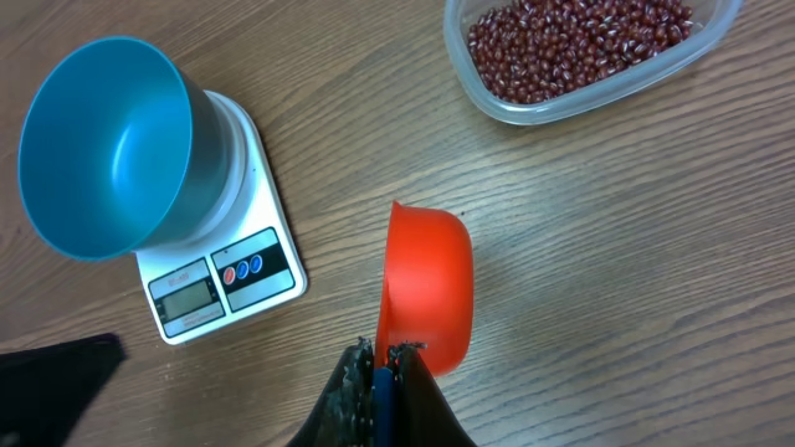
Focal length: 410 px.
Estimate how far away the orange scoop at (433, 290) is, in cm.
13.4
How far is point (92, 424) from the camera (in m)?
0.401
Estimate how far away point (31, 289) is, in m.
0.441
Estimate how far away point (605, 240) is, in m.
0.292
